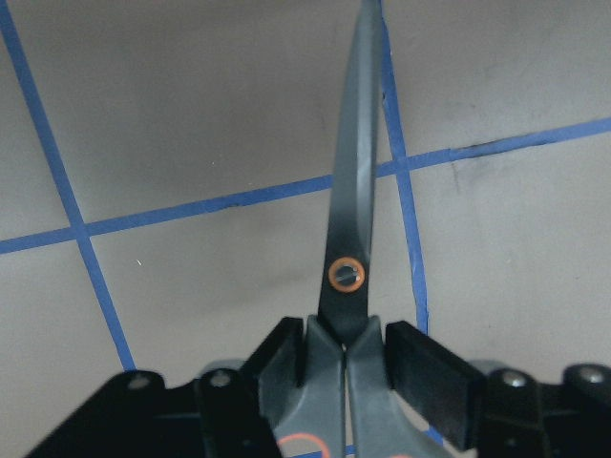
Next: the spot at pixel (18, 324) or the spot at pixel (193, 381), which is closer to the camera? The spot at pixel (193, 381).
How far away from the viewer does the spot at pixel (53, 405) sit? Approximately 35.9 cm.
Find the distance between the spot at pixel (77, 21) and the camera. Approximately 28.6 cm.
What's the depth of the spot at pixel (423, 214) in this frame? Approximately 33.3 cm.
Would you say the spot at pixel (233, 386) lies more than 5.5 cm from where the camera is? Yes.
